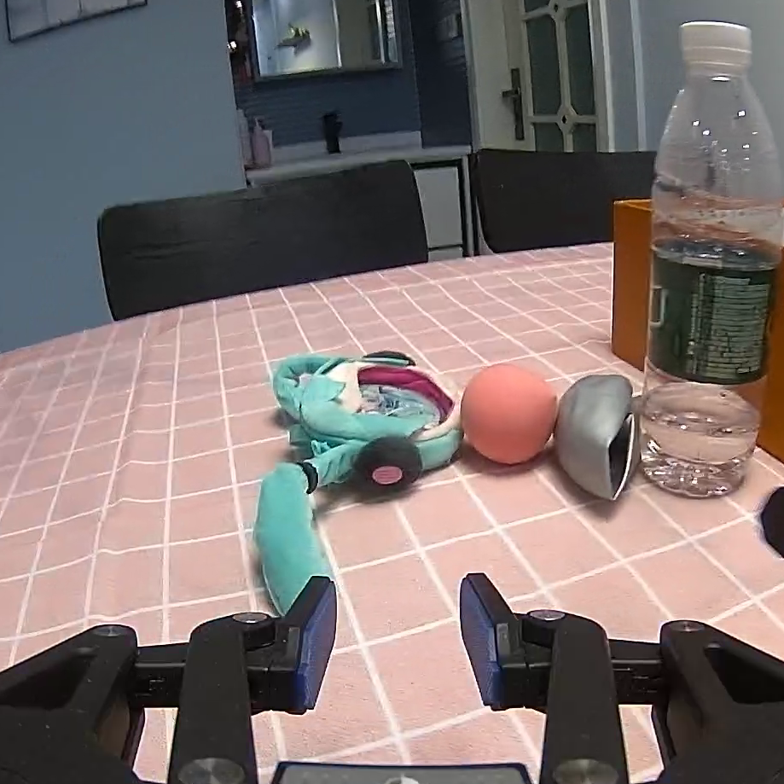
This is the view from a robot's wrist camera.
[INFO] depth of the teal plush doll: 31 cm
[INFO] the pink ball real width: 5 cm
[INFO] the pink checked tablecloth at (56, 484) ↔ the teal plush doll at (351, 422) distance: 20 cm
